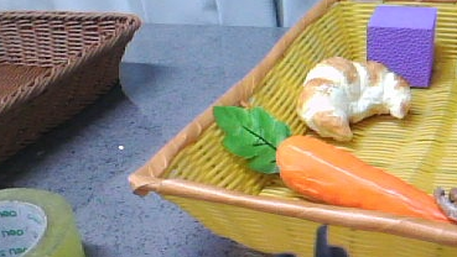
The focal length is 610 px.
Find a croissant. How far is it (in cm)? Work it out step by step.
Location: (346, 90)
Edge pixels: (299, 94), (409, 106)
Span in pixels = sqrt((409 - 299)^2 + (106 - 94)^2) = 111 px
True span: about 9.5 cm
Depth = focal length * true span / span in pixels = 610 * 9.5 / 111 = 52.2 cm
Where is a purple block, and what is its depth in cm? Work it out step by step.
Location: (400, 31)
Edge pixels: (366, 43), (434, 47)
Span in pixels = sqrt((434 - 366)^2 + (47 - 43)^2) = 68 px
True span: about 6.2 cm
Depth = focal length * true span / span in pixels = 610 * 6.2 / 68 = 55.6 cm
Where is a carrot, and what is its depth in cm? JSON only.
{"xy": [321, 171], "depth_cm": 40.9}
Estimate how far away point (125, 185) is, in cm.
48.9
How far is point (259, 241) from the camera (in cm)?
37.6
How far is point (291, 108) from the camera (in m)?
0.525
